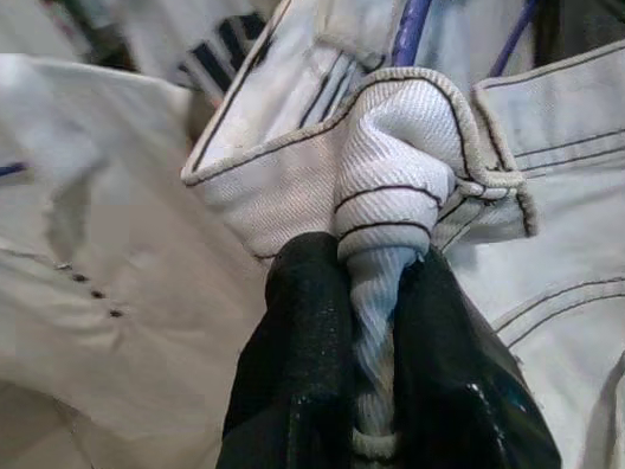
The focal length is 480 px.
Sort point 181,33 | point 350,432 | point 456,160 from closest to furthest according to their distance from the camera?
point 350,432 → point 456,160 → point 181,33

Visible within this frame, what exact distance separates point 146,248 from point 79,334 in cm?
14.0

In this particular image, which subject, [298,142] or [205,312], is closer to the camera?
[298,142]

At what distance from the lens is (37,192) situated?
0.36 meters

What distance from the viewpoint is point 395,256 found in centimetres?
7.2

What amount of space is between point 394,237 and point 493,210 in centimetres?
3.7

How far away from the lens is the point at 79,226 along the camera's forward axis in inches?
15.12

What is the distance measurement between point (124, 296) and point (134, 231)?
0.309 feet

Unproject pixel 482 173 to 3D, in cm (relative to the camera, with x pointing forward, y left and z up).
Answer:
(8.9, -3.2, 1.1)

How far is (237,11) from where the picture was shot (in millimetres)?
485

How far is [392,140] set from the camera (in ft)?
0.26

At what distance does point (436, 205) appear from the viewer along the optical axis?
0.258 ft

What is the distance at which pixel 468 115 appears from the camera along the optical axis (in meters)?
0.08

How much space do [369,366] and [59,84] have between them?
29.7cm

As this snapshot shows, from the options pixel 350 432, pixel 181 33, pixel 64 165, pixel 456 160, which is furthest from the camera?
pixel 181 33

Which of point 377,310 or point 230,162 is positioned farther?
point 230,162

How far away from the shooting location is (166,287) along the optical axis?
462 mm

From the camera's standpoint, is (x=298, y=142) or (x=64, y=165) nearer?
(x=298, y=142)

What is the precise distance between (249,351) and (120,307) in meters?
0.45

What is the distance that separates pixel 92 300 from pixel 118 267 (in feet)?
0.18

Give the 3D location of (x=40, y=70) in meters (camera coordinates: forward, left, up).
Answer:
(0.284, 0.162, 0.098)

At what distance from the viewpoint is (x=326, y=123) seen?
101 millimetres

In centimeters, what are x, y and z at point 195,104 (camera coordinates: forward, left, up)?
(31.7, 7.7, 8.5)
